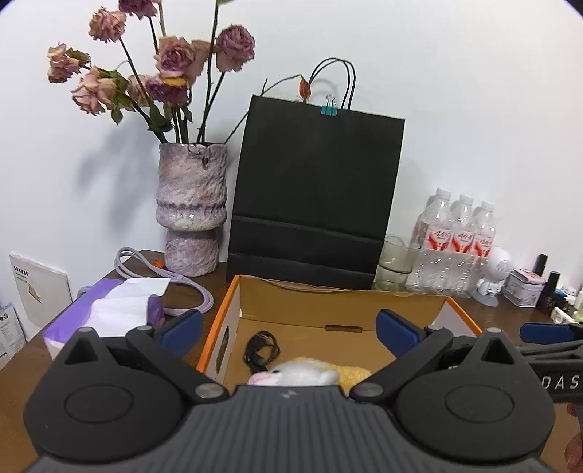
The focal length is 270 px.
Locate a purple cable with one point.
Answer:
[208,301]

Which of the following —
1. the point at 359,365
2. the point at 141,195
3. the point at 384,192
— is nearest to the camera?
the point at 359,365

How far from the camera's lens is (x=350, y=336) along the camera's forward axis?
38.3cm

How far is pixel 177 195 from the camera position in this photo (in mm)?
418

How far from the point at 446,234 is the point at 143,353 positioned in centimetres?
55.7

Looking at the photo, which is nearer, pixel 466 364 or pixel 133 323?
pixel 466 364

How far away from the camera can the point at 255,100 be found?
388 millimetres

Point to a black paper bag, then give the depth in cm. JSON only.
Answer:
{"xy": [313, 197], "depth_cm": 43.1}

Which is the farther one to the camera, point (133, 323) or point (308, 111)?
point (308, 111)

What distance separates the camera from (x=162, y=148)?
405 mm

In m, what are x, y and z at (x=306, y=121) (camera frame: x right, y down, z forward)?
(0.027, -0.197, 0.403)

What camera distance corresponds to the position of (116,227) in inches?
23.02

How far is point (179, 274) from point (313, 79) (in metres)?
0.430

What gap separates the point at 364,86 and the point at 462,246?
15.13 inches

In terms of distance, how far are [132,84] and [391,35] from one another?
20.22 inches

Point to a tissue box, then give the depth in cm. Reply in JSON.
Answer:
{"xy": [109, 309], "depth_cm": 23.5}

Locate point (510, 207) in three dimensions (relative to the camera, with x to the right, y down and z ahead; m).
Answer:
(0.551, -0.092, 0.512)

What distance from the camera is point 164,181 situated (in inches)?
16.53

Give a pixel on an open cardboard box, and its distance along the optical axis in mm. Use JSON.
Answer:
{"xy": [226, 309], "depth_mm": 291}

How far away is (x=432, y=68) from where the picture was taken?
16.81 inches

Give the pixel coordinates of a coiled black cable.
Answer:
[261, 349]

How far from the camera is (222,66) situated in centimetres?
31.6
